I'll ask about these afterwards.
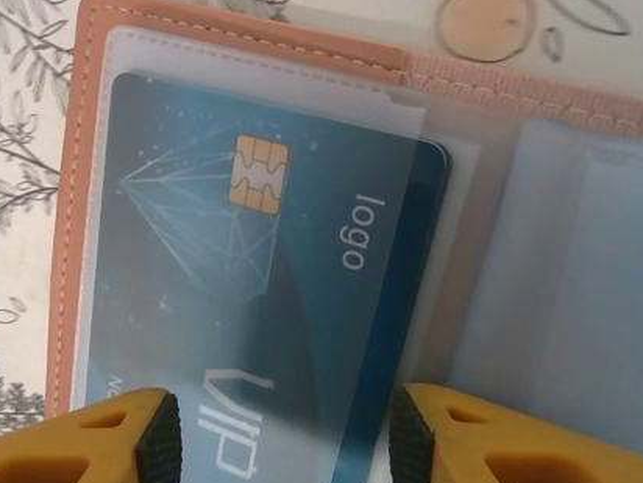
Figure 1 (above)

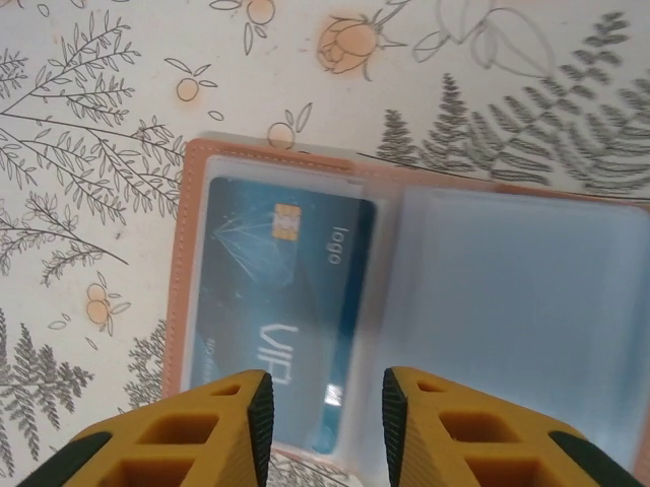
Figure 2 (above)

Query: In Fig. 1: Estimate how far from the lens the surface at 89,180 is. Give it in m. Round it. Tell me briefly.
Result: Estimated at 0.11 m.
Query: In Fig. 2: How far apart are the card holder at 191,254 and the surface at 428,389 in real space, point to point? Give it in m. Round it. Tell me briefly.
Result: About 0.10 m apart.
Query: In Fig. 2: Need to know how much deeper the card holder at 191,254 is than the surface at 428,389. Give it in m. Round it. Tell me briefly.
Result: 0.06 m behind.
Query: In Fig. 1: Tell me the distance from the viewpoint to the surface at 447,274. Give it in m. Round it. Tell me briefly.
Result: Depth: 0.09 m.
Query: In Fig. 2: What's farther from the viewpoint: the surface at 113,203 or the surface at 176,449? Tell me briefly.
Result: Probably the surface at 113,203.
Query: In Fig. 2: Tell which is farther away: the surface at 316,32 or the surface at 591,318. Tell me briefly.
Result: Looks like the surface at 316,32.
